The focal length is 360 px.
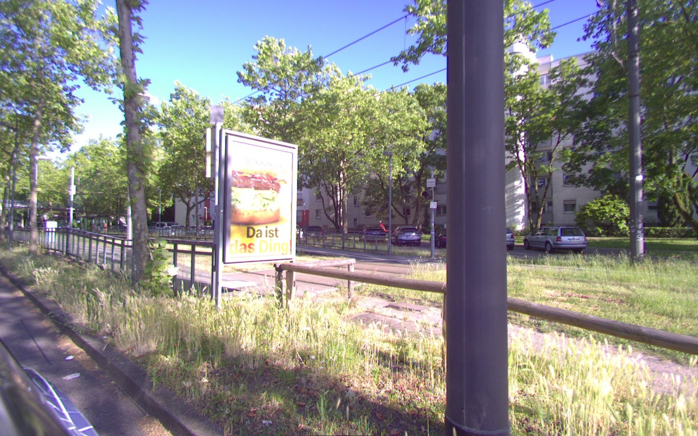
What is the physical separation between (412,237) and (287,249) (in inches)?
810

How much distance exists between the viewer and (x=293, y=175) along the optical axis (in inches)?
247

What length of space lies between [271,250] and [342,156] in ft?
84.1

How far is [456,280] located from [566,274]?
3.35m

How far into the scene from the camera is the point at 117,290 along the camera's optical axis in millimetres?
7148

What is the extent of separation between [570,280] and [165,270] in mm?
8867

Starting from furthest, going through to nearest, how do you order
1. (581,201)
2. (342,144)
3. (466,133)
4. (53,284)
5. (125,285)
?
(581,201) > (342,144) > (125,285) > (53,284) > (466,133)

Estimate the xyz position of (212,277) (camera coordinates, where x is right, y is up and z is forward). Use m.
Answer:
(-3.40, -1.53, 9.40)

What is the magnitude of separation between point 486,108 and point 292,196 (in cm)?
461

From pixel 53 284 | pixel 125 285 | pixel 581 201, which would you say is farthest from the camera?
pixel 581 201

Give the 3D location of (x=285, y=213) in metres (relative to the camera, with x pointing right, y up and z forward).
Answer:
(-0.97, 0.05, 6.14)

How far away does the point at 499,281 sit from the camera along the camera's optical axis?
842cm

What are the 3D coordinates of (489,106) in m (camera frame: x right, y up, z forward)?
(0.78, 0.57, 1.93)

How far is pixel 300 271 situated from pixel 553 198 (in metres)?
36.7

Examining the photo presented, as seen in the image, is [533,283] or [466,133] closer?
[466,133]

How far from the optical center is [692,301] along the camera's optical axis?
19.4 feet

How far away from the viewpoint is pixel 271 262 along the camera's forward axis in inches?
232

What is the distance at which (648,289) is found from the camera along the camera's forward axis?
6.05 m

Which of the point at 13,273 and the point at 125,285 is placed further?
the point at 13,273

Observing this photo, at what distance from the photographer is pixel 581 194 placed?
37243mm

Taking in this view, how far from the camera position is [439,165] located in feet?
127

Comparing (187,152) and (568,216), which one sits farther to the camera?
(568,216)

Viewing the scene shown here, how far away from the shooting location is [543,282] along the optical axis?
8.43m
